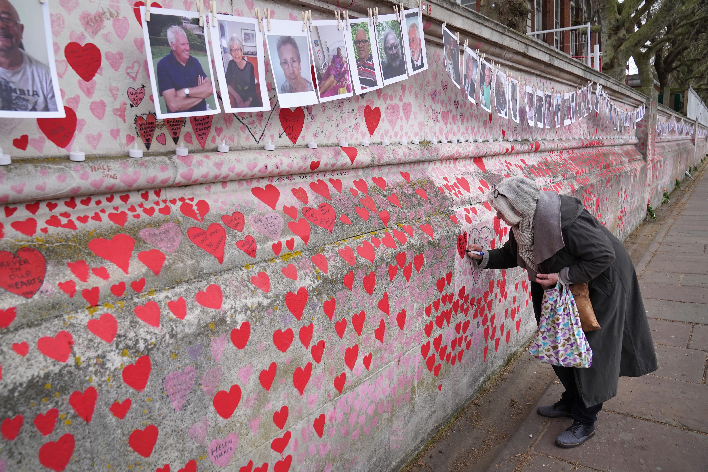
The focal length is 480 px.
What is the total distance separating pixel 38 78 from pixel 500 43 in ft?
11.9

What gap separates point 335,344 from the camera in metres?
2.21

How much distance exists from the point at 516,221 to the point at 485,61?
5.79ft

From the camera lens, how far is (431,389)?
2986 mm

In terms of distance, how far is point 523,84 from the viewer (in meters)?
4.62

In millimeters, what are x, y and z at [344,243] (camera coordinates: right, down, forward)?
(-47, 37, 2352)

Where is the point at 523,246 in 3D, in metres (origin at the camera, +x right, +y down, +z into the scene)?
(1.04, 0.06, 2.93)

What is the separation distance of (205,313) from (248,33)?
1148 millimetres

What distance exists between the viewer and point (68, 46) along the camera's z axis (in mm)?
1534

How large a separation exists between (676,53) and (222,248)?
31650 mm

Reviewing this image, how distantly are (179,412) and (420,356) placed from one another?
160cm

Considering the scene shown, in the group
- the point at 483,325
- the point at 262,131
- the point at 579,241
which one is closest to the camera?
the point at 262,131

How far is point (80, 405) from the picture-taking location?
1325 mm

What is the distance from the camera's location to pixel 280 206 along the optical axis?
85.4 inches

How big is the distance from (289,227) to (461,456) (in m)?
1.93

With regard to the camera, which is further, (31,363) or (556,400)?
(556,400)

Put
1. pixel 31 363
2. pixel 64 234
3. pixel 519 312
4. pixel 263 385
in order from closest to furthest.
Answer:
pixel 31 363 → pixel 64 234 → pixel 263 385 → pixel 519 312

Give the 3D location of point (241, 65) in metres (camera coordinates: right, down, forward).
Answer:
(-0.46, -0.70, 1.97)

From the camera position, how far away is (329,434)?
2.21 m

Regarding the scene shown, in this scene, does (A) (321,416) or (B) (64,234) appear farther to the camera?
(A) (321,416)

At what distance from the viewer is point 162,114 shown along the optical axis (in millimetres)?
1702

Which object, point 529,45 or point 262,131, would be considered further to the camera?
point 529,45

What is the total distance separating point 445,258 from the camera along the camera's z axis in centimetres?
301
